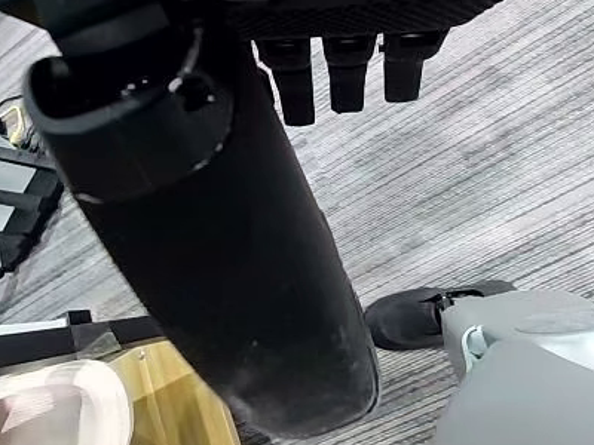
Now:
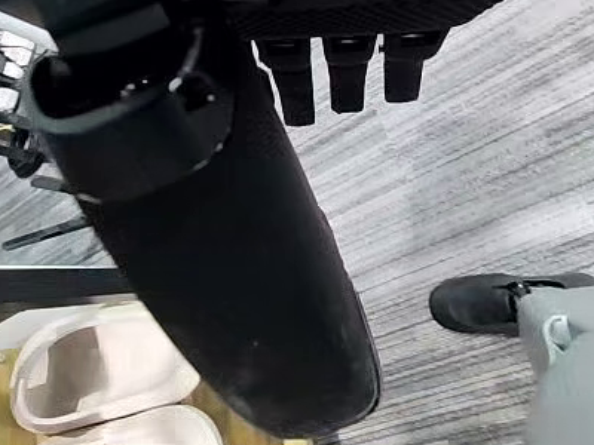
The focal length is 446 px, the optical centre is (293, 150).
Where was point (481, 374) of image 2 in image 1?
[423, 399]
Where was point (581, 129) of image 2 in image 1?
[494, 151]
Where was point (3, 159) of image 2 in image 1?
out of view
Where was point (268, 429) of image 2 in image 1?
on the gripper
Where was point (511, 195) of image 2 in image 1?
[438, 217]
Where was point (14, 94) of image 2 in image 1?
out of view
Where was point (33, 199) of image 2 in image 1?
out of view
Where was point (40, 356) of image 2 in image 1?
out of view
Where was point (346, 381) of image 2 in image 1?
on the gripper
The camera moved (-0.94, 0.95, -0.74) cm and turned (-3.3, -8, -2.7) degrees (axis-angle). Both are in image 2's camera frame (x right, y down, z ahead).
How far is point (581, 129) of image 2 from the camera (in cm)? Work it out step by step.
In image 1: (494, 151)
Lens distortion: small
Without the rotation = (494, 151) rotated by (3.3, 8, 2.7) degrees = (575, 136)
Parallax in y = 136 - 129 = 7 px, too small to triangulate
Depth by eye ≈ 57.8 cm
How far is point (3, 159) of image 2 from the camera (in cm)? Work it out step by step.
In image 1: out of view, so can't triangulate
Depth by eye ≈ 122.1 cm
